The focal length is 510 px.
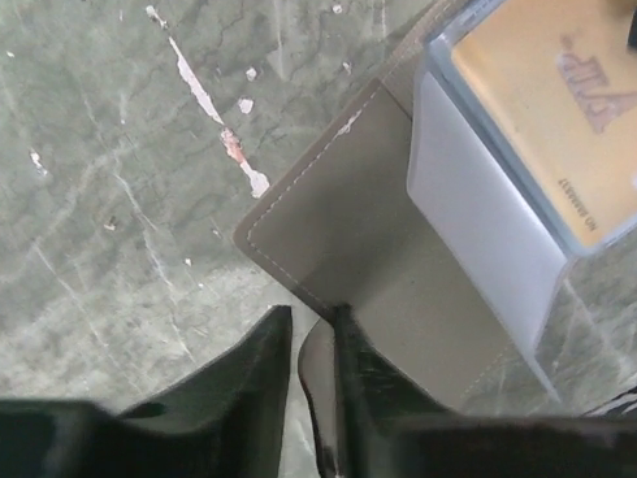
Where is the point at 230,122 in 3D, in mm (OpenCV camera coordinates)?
(-25, -33, 146)

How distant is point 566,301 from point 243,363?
149 mm

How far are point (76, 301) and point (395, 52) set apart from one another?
12.3 cm

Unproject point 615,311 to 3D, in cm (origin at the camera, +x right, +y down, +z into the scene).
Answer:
(12.3, 3.0, 20.4)

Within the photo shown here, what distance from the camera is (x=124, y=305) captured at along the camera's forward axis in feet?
0.542

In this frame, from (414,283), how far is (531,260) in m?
0.043

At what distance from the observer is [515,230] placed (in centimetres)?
15.9

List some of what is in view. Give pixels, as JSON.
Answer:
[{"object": "orange-tan credit card", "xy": [581, 98]}]

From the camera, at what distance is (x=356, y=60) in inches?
5.70

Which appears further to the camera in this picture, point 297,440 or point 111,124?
point 297,440

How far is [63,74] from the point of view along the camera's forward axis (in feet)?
0.440

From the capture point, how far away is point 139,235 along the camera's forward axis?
0.512ft

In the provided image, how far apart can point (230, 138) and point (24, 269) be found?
0.244 feet

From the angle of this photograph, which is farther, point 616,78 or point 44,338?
point 44,338

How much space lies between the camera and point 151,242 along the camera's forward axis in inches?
6.21

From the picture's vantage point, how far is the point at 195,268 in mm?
164

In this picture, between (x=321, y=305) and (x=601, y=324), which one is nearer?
(x=321, y=305)

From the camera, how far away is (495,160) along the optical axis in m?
0.150
